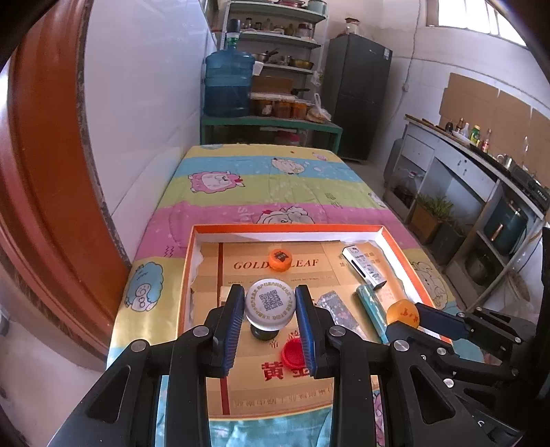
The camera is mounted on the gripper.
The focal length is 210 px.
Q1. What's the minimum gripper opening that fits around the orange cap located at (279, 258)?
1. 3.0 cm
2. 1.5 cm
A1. 1. 3.0 cm

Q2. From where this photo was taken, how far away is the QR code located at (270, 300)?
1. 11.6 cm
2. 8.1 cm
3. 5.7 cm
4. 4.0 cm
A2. 1. 11.6 cm

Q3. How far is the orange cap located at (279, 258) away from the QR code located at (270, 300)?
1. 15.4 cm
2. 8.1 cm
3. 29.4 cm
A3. 1. 15.4 cm

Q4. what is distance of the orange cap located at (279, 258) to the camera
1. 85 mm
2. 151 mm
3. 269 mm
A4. 3. 269 mm

